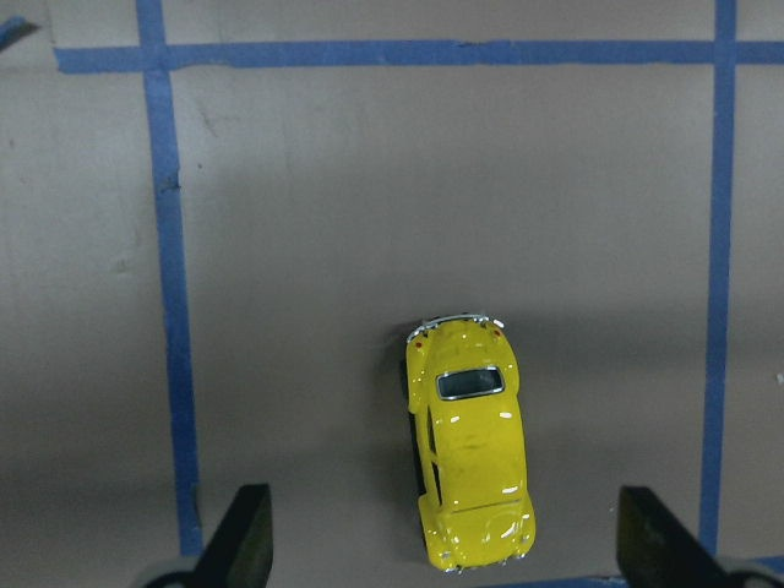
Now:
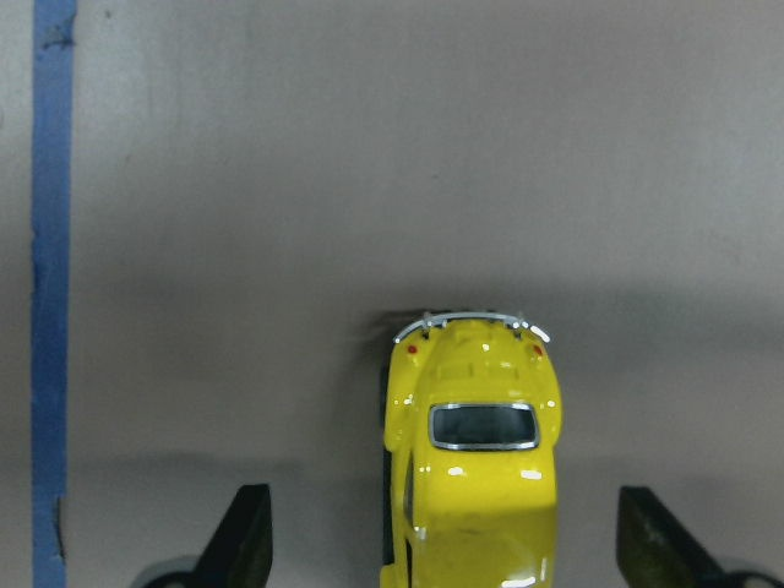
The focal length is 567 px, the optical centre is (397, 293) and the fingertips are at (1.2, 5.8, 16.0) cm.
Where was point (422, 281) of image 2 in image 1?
[418, 301]
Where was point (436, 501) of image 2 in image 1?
[448, 434]
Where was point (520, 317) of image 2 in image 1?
[483, 315]
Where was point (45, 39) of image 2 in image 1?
[162, 187]
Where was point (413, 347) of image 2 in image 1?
[419, 343]
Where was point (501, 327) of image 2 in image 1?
[472, 322]
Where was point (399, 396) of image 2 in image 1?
[415, 375]
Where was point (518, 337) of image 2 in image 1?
[484, 327]
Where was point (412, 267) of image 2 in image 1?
[410, 293]
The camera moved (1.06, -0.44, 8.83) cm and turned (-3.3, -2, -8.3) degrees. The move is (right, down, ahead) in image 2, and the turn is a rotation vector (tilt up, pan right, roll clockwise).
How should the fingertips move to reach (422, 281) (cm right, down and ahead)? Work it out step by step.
In image 1: (418, 301)
Lens distortion: small, but the parallax is too slight for a reliable depth
Estimated depth ≈ 16.3 cm
Right of the camera = (x − centre x) × depth ÷ focal length = (422 − 397) × 16.3 ÷ 567 = 0.7 cm
Down from the camera = (y − centre y) × depth ÷ focal length = (281 − 293) × 16.3 ÷ 567 = -0.3 cm
From the fingertips = (right, down, depth) − fingertips = (0.7, -0.3, 16.3) − (1.2, 5.8, 16.0) = (-0.5, -6.1, 0.3) cm
Between the fingers? no
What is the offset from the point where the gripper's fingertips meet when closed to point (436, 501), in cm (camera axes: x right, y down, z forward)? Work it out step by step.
In image 1: (448, 434)
Lens distortion: small
Corrected for the turn = (448, 434) rotated by (3.3, 2, 8.3) degrees = (449, 407)
Parallax in y = 407 − 501 = -94 px
Pixels from centre = 407 − 293 = 114 px
Depth = (focal length × move down − pixels from centre × move ahead) ÷ parallax = (567 × (-0.44) − 114 × 8.83) ÷ (-94) = (-249.48 − 1006.62) ÷ (-94) = -1256.1 ÷ (-94) = 13.4 cm
Right of the camera = (x − centre x) × depth ÷ focal length = (436 − 397) × 13.4 ÷ 567 = 0.9 cm
Down from the camera = (y − centre y) × depth ÷ focal length = (501 − 293) × 13.4 ÷ 567 = 4.9 cm
From the fingertips = (right, down, depth) − fingertips = (0.9, 4.9, 13.4) − (1.2, 5.8, 16.0) = (-0.3, -0.9, -2.6) cm
Between the fingers? maybe
